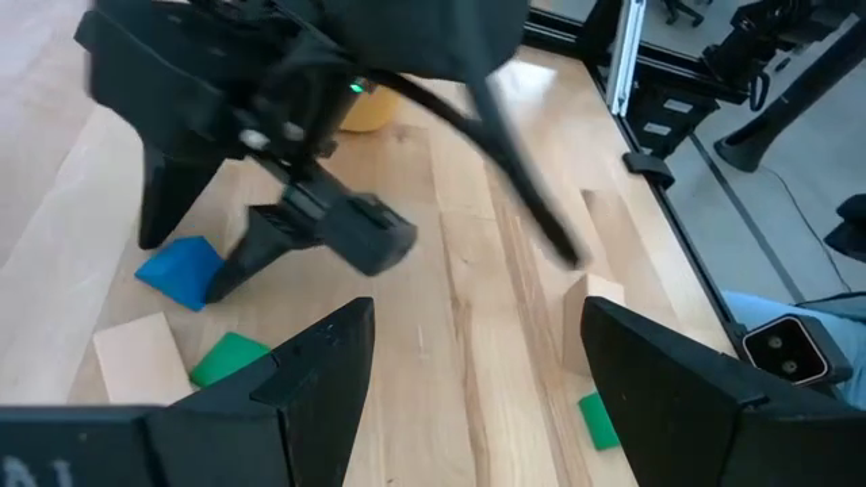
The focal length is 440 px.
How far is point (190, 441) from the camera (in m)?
0.040
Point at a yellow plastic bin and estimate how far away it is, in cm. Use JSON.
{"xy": [374, 108], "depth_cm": 32.3}
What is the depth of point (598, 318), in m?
0.098
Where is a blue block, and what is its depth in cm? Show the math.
Location: (179, 271)
Edges: (166, 295), (201, 237)
Span in pixels = √((201 − 166)² + (295 − 237)²) = 68 px
Physical span ≈ 3.4 cm
Depth = focal length × physical span / span in pixels = 440 × 3.4 / 68 = 22.0 cm
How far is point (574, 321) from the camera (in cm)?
28.7
